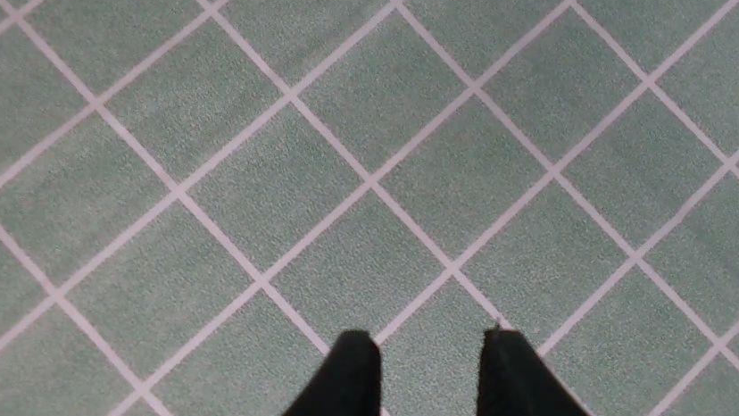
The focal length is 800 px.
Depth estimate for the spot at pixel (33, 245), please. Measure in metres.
0.257 metres
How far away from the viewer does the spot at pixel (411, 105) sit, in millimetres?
268 millimetres
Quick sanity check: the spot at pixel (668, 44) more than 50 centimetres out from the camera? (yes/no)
no
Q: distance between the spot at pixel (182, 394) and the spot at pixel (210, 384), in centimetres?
0.9 centimetres
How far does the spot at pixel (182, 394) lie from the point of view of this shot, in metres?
0.253 metres
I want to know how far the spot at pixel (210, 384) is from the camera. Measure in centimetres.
25.3 centimetres
